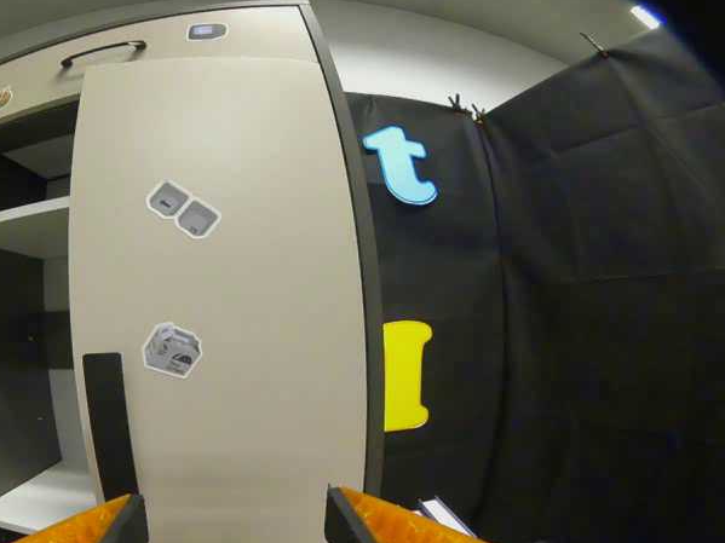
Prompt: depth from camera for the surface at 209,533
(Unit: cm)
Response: 24.4

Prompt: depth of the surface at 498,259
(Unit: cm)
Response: 114.6

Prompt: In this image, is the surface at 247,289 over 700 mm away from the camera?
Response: No

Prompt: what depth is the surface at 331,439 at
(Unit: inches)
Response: 11.8

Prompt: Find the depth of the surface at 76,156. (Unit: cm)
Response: 26.2

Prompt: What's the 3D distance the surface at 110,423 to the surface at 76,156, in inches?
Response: 10.4

